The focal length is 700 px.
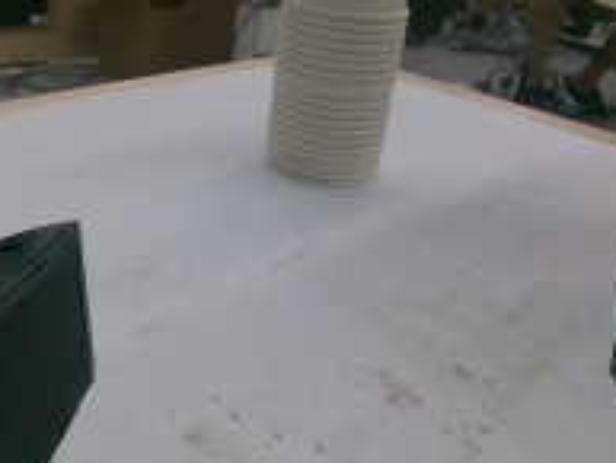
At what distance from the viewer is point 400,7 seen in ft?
1.256

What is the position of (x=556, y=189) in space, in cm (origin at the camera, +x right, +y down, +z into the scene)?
(16.7, -2.8, 47.2)

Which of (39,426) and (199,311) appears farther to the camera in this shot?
(199,311)

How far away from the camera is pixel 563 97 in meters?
3.196

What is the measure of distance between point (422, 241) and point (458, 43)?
360.5cm

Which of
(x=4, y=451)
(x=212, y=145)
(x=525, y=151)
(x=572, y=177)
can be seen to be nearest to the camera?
(x=4, y=451)

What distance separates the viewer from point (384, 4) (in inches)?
14.66

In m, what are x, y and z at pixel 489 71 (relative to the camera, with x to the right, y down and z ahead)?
(0.871, -0.764, 3.377)

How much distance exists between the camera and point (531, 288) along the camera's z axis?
33.7 cm

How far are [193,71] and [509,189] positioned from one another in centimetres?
29.9

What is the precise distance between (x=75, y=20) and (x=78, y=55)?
5.65 inches

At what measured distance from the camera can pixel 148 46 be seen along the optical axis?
2615 mm

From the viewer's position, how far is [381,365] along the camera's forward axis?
26.3 cm

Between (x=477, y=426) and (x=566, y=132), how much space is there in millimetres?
435

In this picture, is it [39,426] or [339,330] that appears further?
[339,330]

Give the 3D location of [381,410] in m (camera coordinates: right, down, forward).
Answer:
(0.025, 0.062, 0.240)

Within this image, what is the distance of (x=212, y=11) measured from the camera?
2718 mm

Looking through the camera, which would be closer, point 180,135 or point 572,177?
point 180,135

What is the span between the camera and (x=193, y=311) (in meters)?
0.278

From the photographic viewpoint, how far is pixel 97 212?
0.342 m

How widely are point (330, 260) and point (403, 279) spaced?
0.036m

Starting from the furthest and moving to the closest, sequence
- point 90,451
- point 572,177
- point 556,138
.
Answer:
point 556,138, point 572,177, point 90,451

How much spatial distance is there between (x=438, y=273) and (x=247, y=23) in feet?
8.206
